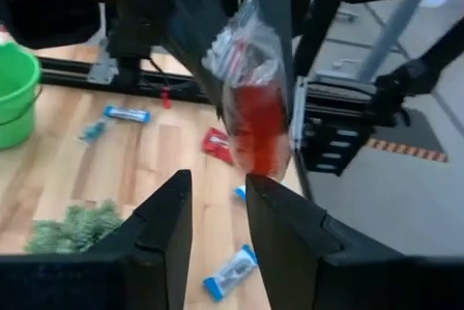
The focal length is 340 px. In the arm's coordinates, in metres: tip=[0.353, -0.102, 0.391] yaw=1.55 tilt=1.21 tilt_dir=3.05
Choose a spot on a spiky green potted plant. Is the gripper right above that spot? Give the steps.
Spiky green potted plant: at (68, 236)
Spot straight below the gripper: (221, 185)
Gap right in the picture ≈ -0.099 m
Gap up in the picture ≈ 0.125 m (as if seen from straight overhead; perspective puts the point's pixel below the landing spot)
Picture right, in the arm's axes = (cos(yaw), sin(yaw)) = (cos(1.55), sin(1.55)) = (0.021, 1.000)
Picture up, in the arm's axes = (-sin(yaw), cos(yaw)) = (-1.000, 0.021)
Move = gap right × picture right + gap up × picture up = -0.099 × (0.021, 1.000) + 0.125 × (-1.000, 0.021) = (-0.127, -0.096) m
Goal = tip + move = (0.353, -0.102) + (-0.127, -0.096) = (0.226, -0.198) m
Distance to move = √((-0.127)² + (-0.096)²) = 0.159 m
Lined up (within 0.02 m)? 0.159 ≥ 0.02, so no
